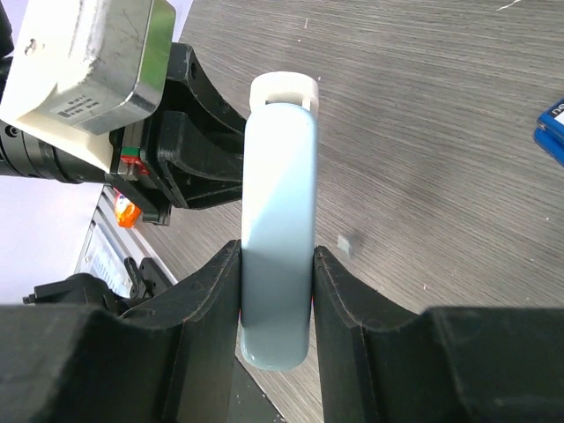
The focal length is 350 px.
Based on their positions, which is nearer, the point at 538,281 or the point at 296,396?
the point at 538,281

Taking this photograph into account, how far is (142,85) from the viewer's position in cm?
10.4

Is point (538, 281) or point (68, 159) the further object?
point (538, 281)

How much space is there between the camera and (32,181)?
1.780ft

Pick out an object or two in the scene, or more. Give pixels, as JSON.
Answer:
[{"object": "stapler", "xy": [552, 132]}]

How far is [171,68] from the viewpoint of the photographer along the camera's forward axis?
15.7cm

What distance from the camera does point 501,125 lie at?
0.734ft

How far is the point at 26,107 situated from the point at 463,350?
13.2 cm

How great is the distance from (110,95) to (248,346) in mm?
98

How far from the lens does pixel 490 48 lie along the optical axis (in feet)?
0.766

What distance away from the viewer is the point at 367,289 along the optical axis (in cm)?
9.4

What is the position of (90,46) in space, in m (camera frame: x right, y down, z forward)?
(-0.051, -0.043, 0.090)

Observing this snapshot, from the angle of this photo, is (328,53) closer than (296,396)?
No

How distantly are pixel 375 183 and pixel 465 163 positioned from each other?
0.067m

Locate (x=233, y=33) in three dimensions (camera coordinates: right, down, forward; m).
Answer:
(-0.061, -0.219, 0.422)

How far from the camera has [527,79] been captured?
21.8 centimetres

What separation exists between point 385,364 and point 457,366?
0.019 metres

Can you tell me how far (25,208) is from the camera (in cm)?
55.2
